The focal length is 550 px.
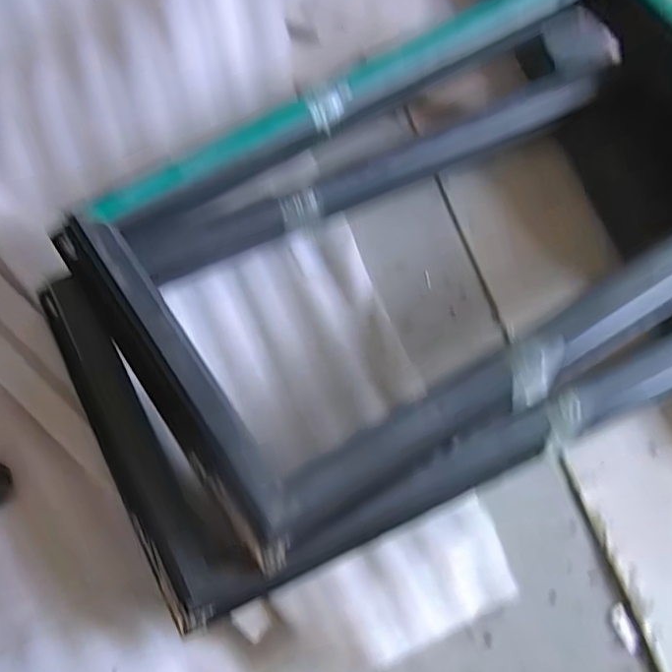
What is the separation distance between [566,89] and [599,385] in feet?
1.40

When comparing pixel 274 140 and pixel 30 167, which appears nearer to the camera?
pixel 274 140

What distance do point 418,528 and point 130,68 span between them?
2.796 feet

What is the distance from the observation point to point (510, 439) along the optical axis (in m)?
0.69

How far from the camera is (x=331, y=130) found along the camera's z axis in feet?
2.50

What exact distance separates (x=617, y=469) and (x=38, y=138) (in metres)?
1.06

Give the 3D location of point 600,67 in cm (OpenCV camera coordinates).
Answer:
(35.7, -35.7, 93.6)

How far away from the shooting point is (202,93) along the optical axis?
1.01 meters

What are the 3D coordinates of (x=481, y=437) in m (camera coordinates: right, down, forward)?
(0.163, 0.125, 0.660)

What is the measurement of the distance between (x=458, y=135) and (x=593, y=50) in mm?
248

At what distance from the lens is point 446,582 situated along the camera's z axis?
25.67 inches

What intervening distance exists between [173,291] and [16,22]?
499mm

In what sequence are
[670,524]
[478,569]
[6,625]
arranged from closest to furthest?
[6,625] < [478,569] < [670,524]

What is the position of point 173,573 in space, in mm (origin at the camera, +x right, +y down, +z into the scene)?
(-177, 259, 547)

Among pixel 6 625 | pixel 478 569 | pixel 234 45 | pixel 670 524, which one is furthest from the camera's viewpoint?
pixel 234 45

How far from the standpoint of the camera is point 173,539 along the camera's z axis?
567mm

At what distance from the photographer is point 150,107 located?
1.01m

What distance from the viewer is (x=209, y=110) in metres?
1.03

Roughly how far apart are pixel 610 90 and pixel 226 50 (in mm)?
574

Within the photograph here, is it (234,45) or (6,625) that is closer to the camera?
(6,625)

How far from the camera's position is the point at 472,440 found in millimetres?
655

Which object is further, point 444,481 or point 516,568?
point 516,568

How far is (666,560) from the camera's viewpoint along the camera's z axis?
2.542 ft
